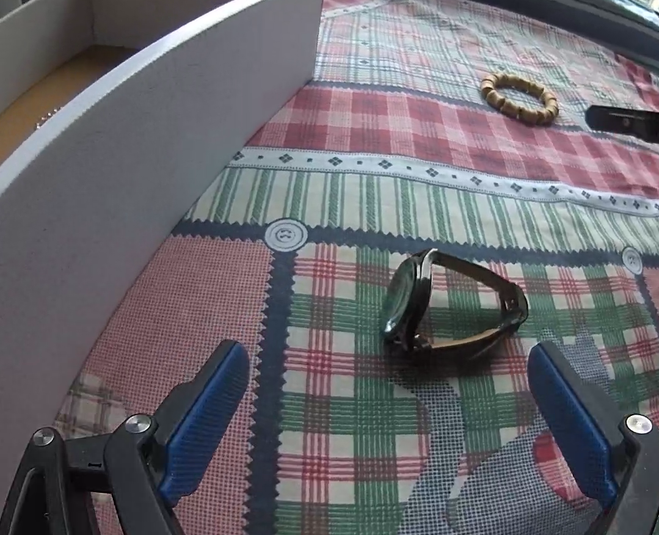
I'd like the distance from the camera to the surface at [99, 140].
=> 123 mm
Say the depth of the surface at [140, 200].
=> 166 mm
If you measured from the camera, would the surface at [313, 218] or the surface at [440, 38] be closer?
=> The surface at [313, 218]
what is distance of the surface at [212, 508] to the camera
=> 128 mm
